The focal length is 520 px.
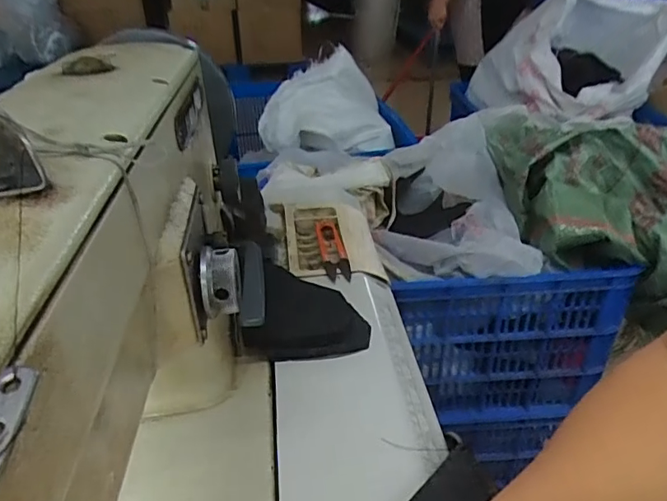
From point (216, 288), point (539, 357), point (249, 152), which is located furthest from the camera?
point (249, 152)

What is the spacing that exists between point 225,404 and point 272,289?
0.109 metres

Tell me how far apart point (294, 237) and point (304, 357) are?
0.625 feet

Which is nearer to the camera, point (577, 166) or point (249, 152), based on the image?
point (577, 166)

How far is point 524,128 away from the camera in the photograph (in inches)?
37.43

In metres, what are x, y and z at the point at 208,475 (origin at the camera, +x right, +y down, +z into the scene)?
(-0.081, 0.145, 0.338)

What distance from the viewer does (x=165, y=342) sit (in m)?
0.262

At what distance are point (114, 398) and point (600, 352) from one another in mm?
812

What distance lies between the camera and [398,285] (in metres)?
0.725

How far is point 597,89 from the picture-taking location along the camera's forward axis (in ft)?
4.804

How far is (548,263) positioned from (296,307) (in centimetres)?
47.6

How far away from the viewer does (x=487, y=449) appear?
95.7cm

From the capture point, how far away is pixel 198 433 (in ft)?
1.209

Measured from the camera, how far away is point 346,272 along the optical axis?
51.9 cm

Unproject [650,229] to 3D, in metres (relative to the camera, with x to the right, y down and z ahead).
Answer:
(0.439, -0.029, 0.726)

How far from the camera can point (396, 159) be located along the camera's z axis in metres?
0.971

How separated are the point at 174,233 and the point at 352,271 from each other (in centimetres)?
28.8

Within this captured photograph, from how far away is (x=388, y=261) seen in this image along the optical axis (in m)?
0.775

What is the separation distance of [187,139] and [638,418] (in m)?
0.309

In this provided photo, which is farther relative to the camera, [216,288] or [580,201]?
[580,201]

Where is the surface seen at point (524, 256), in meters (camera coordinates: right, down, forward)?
(0.271, 0.009, 0.739)

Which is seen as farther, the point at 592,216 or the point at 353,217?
the point at 592,216

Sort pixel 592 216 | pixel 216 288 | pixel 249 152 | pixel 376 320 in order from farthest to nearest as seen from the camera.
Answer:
pixel 249 152 → pixel 592 216 → pixel 376 320 → pixel 216 288
